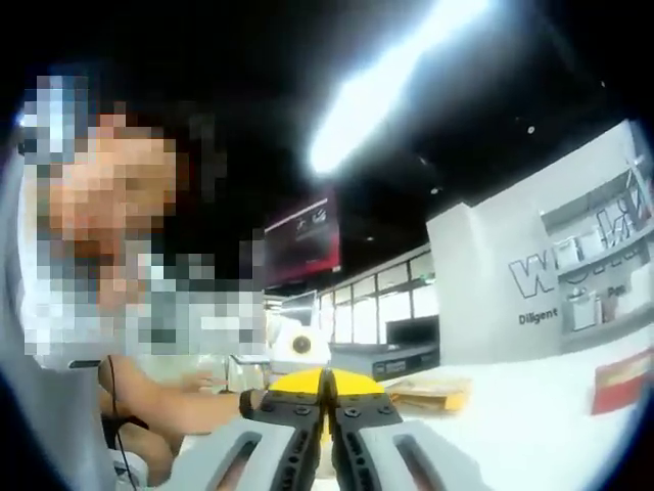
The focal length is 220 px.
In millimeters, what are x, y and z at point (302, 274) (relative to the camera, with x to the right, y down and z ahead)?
(-97, 33, 809)

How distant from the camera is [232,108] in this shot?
142.2cm

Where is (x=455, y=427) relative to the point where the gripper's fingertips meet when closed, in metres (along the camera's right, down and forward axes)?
(0.239, 0.264, 0.150)

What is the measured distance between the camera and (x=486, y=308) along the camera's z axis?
207.2 cm

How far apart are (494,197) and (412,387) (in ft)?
9.51

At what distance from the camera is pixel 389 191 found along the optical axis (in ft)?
8.55

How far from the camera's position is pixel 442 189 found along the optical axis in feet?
8.30

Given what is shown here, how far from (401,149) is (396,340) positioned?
309.0cm

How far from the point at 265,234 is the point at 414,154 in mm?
2003

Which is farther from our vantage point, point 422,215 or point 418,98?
point 422,215

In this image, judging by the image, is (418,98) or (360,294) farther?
(360,294)

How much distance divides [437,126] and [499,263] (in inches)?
69.12

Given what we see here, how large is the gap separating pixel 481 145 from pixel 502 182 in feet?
2.75

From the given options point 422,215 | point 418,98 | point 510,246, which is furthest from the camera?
point 422,215

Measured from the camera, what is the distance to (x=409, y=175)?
2.36 m

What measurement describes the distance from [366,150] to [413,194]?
1007mm

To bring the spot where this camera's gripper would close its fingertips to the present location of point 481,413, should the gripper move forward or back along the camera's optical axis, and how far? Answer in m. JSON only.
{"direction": "forward", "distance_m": 0.162}

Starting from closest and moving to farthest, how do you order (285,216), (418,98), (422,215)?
(285,216)
(418,98)
(422,215)

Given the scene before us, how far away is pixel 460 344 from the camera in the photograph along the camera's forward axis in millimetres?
2262

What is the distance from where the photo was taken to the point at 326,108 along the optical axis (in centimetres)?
155.4

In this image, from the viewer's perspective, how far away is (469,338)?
7.144ft

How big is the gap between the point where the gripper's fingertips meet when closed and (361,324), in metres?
4.86

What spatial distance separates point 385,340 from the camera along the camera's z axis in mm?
4091

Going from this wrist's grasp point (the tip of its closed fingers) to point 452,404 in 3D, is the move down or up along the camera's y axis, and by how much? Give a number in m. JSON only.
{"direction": "down", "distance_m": 0.264}

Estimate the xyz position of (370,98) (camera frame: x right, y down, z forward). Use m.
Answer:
(0.318, -1.277, 1.246)

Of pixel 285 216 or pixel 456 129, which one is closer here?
pixel 285 216

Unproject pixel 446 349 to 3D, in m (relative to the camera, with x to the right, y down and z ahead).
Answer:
(1.579, 1.120, 2.425)
